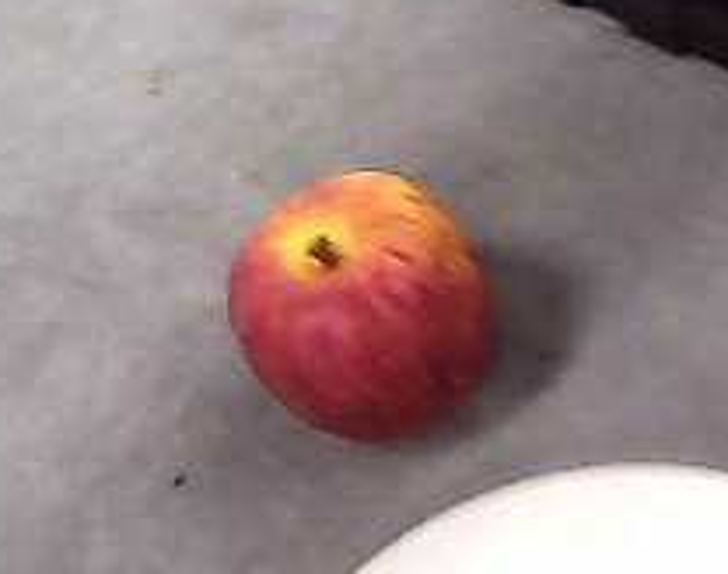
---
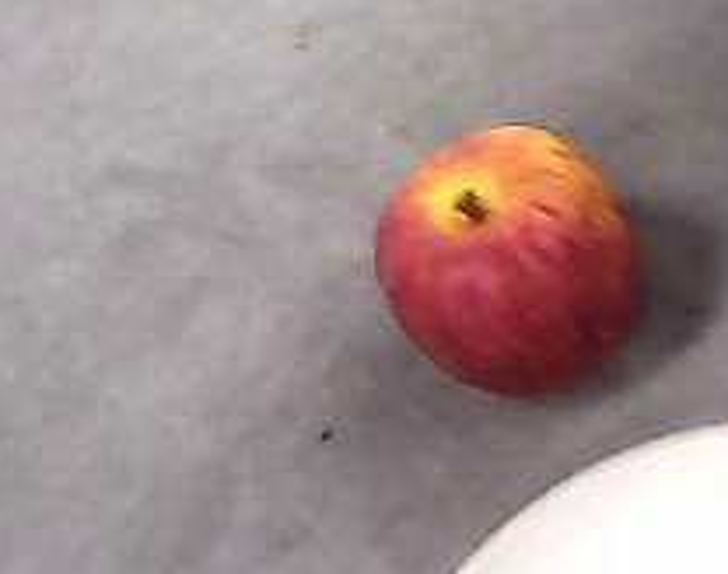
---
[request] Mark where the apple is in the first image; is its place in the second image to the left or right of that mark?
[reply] right
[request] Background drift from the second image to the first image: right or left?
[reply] left
